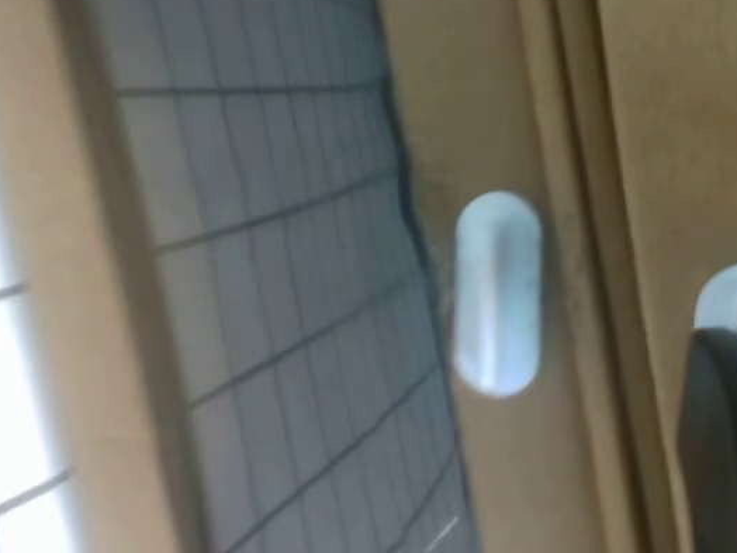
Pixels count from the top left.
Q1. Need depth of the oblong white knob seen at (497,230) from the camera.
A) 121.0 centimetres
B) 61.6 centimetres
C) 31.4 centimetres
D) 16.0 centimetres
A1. D

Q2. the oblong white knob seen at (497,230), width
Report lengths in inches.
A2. 0.6 inches

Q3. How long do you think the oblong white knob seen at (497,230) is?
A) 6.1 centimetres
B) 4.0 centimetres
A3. B

